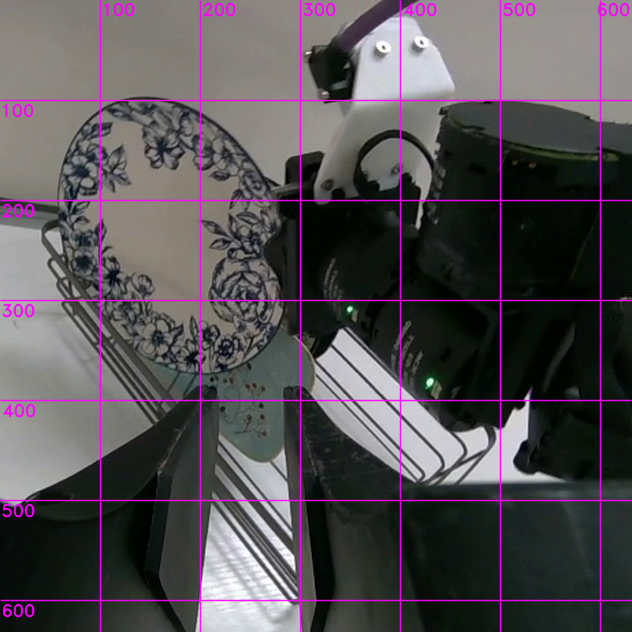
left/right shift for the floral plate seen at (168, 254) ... Left by 7.2 cm
